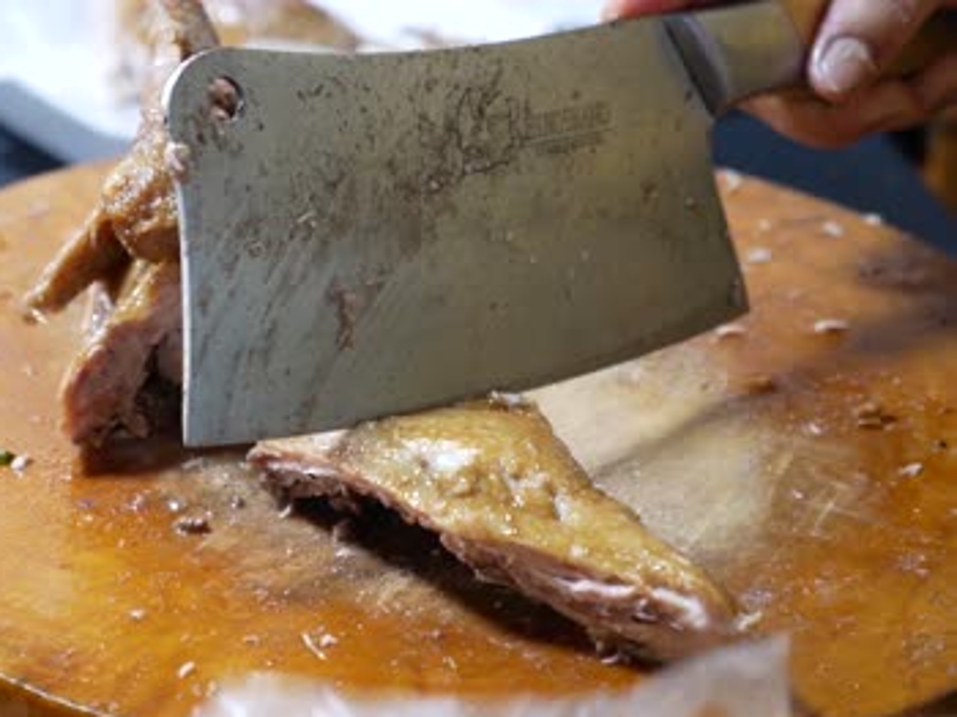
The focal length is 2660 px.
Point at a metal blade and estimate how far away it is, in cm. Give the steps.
Location: (436, 223)
Edge pixels: (184, 272), (709, 173)
Size in the image = √((709 - 184)² + (272 - 173)²) = 534 px
True size ≈ 18.7 cm
Depth = focal length · true size / size in the image = 2660 · 18.7 / 534 = 93.1 cm
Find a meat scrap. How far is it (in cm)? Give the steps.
Location: (518, 521)
Edge pixels: (261, 444), (736, 625)
Size in the image = √((736 - 261)² + (625 - 444)²) = 508 px
True size ≈ 16.6 cm
Depth = focal length · true size / size in the image = 2660 · 16.6 / 508 = 86.9 cm
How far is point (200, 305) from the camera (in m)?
0.884
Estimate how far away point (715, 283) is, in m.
1.031
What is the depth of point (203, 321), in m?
0.886
